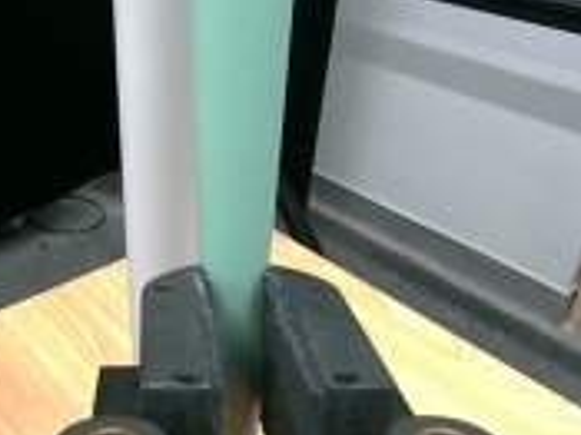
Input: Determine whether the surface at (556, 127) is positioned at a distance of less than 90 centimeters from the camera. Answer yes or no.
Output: no
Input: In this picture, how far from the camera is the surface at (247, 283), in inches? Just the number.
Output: 3.9
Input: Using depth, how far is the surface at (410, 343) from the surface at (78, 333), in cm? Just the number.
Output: 27.8
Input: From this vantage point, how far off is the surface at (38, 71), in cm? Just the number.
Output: 162.8
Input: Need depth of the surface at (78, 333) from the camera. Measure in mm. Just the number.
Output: 589
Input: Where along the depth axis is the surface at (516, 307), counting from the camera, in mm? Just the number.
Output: 1680
